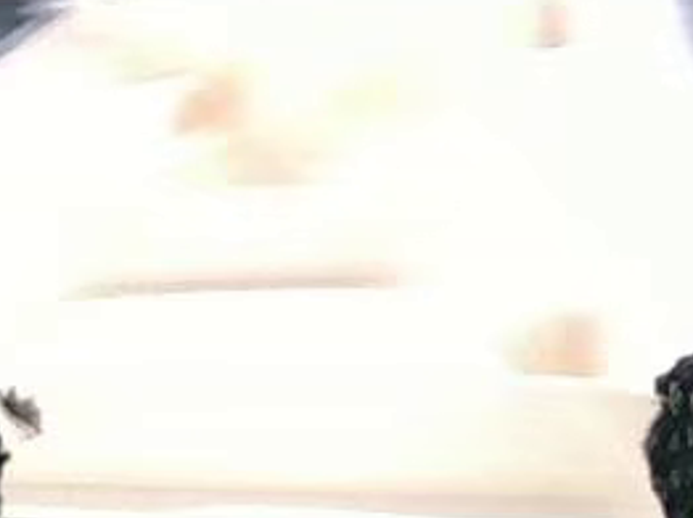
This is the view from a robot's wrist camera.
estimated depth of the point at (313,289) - 36.3 cm
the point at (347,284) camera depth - 35.8 cm
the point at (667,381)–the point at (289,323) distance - 25.1 cm
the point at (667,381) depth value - 10.0 cm
